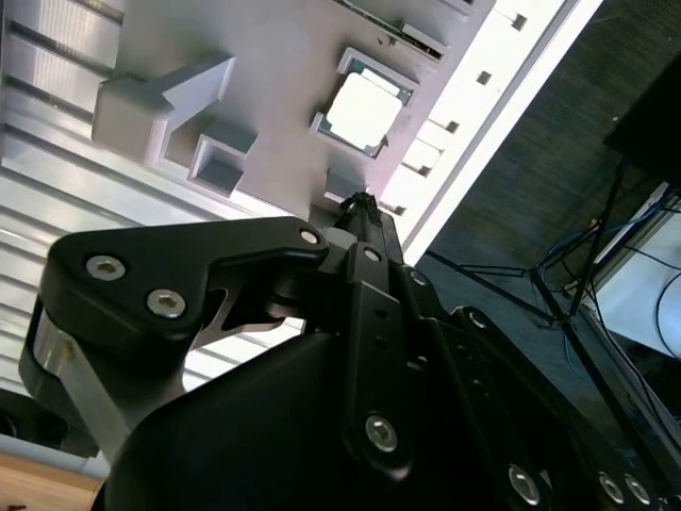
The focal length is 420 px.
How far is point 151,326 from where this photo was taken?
0.228ft

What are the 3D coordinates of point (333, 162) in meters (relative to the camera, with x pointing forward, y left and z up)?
(0.331, 0.004, 0.070)

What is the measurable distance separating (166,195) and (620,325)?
1434 millimetres

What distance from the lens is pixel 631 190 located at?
119.6 cm

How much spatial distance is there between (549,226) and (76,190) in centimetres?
128.3

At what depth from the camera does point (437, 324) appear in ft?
0.332

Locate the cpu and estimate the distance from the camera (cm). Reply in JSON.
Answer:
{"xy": [364, 110], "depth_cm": 29.3}

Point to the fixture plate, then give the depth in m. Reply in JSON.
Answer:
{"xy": [278, 64], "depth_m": 0.294}

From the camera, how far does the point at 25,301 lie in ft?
1.387

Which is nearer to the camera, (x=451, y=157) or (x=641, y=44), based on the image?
(x=451, y=157)

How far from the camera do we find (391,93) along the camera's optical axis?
0.289m

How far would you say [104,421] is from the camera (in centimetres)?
6.9

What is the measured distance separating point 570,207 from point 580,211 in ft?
0.115

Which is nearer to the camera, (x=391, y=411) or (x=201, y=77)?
(x=391, y=411)

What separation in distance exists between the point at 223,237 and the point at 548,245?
1.416m

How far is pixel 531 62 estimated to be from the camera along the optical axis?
11.55 inches

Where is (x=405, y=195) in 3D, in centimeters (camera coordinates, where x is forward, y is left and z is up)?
(35.1, -5.5, 4.7)

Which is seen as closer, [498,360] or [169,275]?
[169,275]

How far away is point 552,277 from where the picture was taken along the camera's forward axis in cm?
132.2
